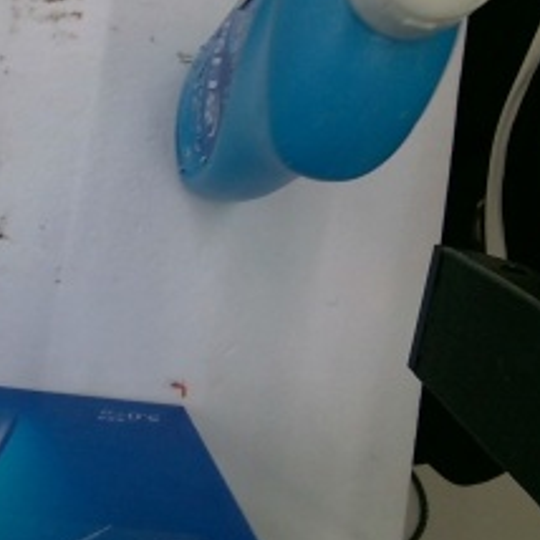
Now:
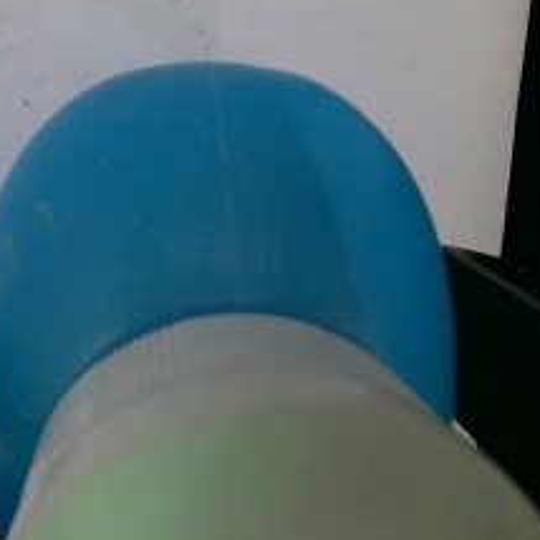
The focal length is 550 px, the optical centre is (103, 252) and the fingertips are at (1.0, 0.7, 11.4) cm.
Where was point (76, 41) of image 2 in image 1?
[192, 7]
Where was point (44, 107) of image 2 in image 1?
[164, 44]
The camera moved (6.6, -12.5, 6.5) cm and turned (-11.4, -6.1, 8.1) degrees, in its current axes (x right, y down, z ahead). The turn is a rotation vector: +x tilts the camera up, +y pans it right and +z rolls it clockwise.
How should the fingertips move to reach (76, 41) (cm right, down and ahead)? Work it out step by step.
Same point in image 1: (192, 7)
Lens distortion: small
Without the rotation = (192, 7) rotated by (11.4, 6.1, -8.1) degrees = (219, -163)
Parallax in y = -163 - 41 = -204 px
Pixels from centre = -163 - 252 = -415 px
Depth = (focal length * move down - pixels from centre * move ahead) / parallax = (550 * (-12.5) - (-415) * 6.5) / (-204) = (-6875 - (-2697.5)) / (-204) = -4177.5 / (-204) = 20.5 cm
Right of the camera = (x - centre x) * depth / focal length = (76 - 103) * 20.5 / 550 = -1.0 cm
Down from the camera = (y - centre y) * depth / focal length = (41 - 252) * 20.5 / 550 = -7.9 cm
From the fingertips = (right, down, depth) - fingertips = (-1.0, -7.9, 20.5) - (1.0, 0.7, 11.4) = (-2.0, -8.6, 9.1) cm
Between the fingers? no
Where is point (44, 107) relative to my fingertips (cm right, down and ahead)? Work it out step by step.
Same point in image 1: (164, 44)
Lens distortion: small
Without the rotation = (164, 44) rotated by (11.4, 6.1, -8.1) degrees = (192, -110)
Parallax in y = -110 - 107 = -217 px
Pixels from centre = -110 - 252 = -362 px
Depth = (focal length * move down - pixels from centre * move ahead) / parallax = (550 * (-12.5) - (-362) * 6.5) / (-217) = (-6875 - (-2353)) / (-217) = -4522 / (-217) = 20.8 cm
Right of the camera = (x - centre x) * depth / focal length = (44 - 103) * 20.8 / 550 = -2.2 cm
Down from the camera = (y - centre y) * depth / focal length = (107 - 252) * 20.8 / 550 = -5.5 cm
From the fingertips = (right, down, depth) - fingertips = (-2.2, -5.5, 20.8) - (1.0, 0.7, 11.4) = (-3.2, -6.2, 9.4) cm
Between the fingers? no
